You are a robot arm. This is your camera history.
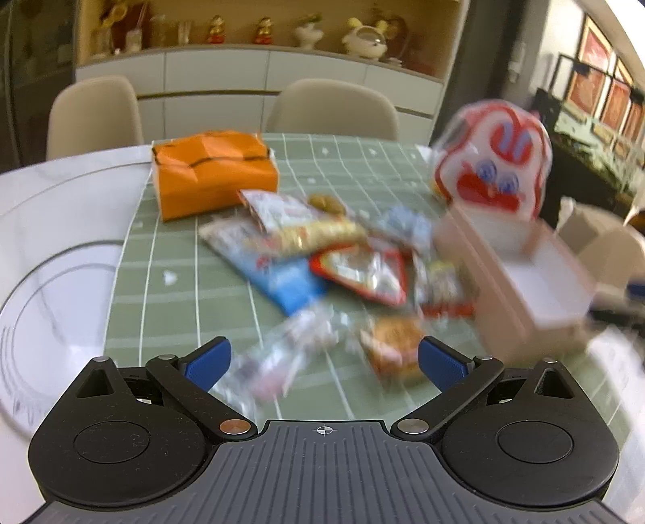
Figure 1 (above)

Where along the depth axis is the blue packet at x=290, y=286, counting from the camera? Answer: 267 mm
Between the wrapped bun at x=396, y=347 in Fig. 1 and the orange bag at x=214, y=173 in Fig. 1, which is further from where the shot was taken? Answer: the orange bag
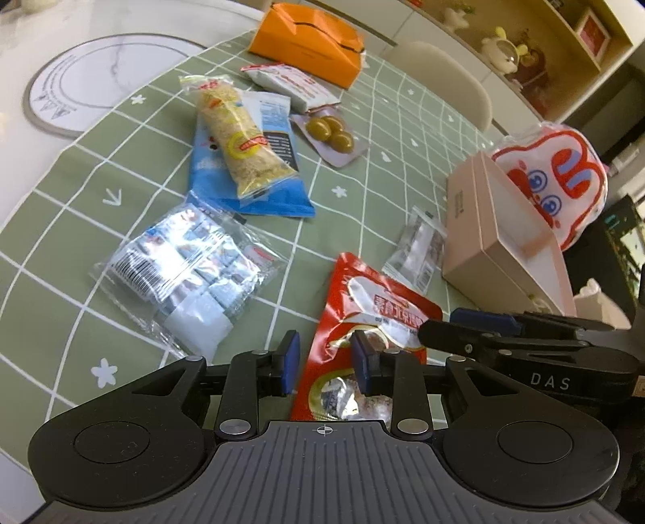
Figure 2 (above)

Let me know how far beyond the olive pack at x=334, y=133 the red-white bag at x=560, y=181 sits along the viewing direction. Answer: 74 mm
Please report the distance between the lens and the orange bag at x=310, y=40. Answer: 303 mm
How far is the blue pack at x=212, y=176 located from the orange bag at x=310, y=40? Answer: 262 mm
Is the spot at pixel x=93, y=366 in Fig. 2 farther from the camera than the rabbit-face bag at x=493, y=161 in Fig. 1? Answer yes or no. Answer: no
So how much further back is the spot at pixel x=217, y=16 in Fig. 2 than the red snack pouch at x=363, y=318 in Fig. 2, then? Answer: 182 mm
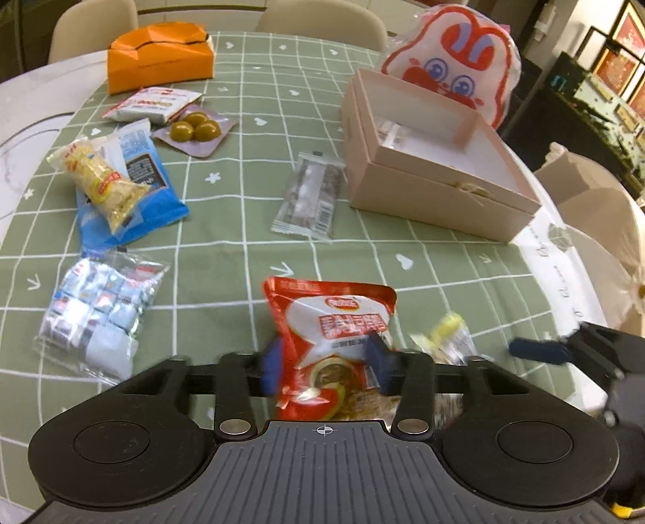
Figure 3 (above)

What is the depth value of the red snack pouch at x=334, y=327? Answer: 143 mm
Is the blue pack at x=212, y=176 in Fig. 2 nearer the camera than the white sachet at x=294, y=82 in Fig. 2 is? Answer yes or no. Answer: yes
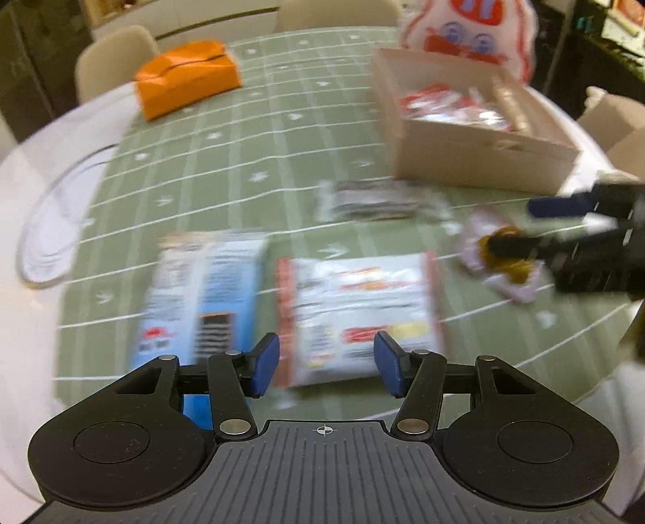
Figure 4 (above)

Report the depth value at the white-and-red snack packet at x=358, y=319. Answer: 173 mm
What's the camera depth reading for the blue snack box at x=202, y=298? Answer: 183 mm
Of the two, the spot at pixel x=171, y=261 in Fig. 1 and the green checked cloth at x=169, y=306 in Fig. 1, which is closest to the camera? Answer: the green checked cloth at x=169, y=306 in Fig. 1
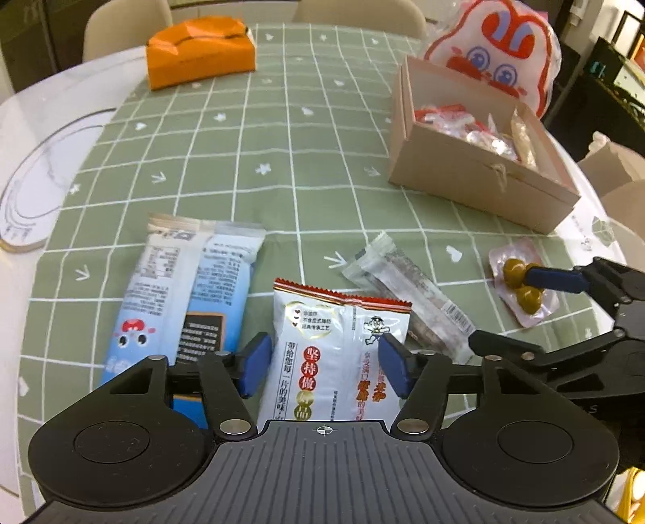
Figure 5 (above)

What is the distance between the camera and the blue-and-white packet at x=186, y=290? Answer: 168 mm
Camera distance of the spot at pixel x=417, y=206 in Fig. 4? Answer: 238 mm
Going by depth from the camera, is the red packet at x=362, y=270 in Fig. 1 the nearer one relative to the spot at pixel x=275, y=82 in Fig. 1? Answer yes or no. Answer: yes
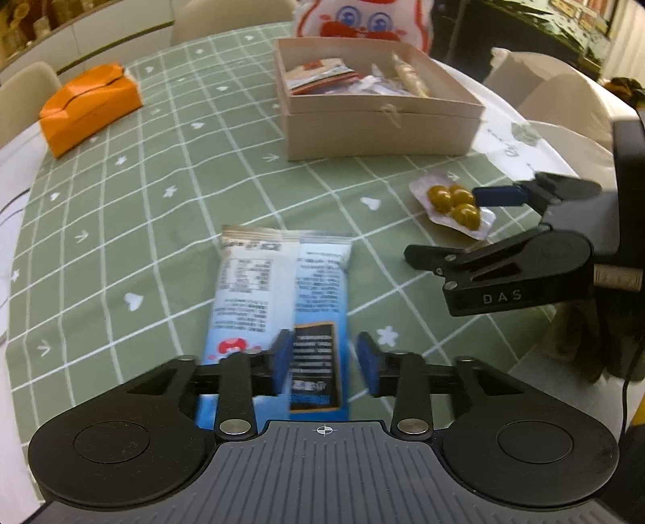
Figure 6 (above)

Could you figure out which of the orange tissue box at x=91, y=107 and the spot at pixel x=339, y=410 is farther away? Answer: the orange tissue box at x=91, y=107
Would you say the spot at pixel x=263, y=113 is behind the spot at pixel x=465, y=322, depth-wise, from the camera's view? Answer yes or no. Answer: yes
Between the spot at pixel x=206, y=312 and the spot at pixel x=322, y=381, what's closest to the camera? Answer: the spot at pixel x=322, y=381
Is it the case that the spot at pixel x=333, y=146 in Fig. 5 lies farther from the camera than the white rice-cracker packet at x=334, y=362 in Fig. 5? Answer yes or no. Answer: yes
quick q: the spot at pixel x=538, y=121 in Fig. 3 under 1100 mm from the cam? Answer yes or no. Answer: no
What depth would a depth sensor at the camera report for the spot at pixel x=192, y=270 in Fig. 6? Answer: 199 mm
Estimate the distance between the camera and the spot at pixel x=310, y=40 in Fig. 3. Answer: 460 mm
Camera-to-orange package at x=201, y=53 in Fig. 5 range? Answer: 297 mm
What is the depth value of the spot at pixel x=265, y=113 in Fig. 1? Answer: 1104 mm
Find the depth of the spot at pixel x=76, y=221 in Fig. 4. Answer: 261 mm
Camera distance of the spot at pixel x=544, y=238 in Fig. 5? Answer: 258 mm
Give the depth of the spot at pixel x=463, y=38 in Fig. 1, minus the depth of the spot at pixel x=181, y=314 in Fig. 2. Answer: 1976 mm
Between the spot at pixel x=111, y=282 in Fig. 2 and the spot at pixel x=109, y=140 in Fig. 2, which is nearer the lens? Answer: the spot at pixel x=111, y=282 in Fig. 2
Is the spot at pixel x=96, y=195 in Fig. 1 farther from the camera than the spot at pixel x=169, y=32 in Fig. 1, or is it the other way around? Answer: the spot at pixel x=169, y=32 in Fig. 1
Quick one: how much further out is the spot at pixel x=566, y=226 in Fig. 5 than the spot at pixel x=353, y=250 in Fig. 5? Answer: 61 mm
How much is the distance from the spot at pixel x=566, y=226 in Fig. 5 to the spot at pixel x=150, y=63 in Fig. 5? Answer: 563 mm
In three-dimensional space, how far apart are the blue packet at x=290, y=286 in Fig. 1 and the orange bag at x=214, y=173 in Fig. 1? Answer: 161 mm
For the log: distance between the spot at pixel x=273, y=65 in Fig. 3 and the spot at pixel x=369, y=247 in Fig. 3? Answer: 386 mm
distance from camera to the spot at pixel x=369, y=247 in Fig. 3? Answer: 236 mm
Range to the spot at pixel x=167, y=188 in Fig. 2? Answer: 172 mm
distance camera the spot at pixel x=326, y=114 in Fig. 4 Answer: 320 mm
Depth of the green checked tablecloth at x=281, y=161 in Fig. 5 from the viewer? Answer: 258 mm
